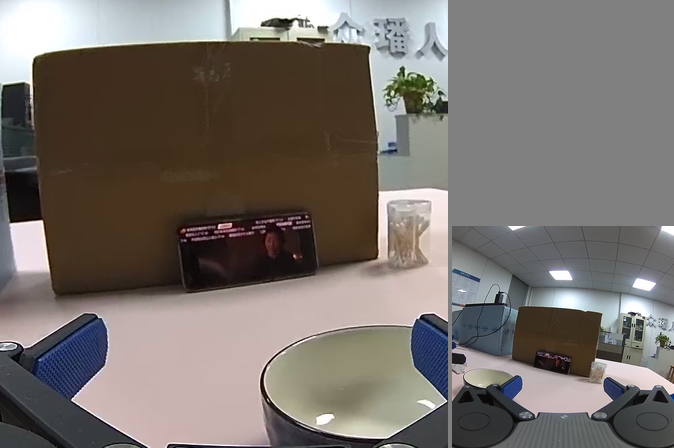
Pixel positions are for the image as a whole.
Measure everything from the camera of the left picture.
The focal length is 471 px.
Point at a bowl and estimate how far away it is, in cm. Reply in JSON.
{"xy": [346, 390], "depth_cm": 24.6}
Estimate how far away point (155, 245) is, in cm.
53.6
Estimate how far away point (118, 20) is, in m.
3.941
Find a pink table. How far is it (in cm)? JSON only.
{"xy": [198, 324], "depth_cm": 42.7}
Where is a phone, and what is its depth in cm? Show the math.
Pixel: (248, 249)
Edges: (179, 258), (315, 242)
Apparent size = sqrt((315 - 179)**2 + (258 - 242)**2) = 137 px
Real size ~ 16.3 cm
Depth = focal length * real size / apparent size = 471 * 16.3 / 137 = 56.0 cm
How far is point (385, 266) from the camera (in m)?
0.572
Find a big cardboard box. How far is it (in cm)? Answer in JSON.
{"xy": [204, 160], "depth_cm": 54.0}
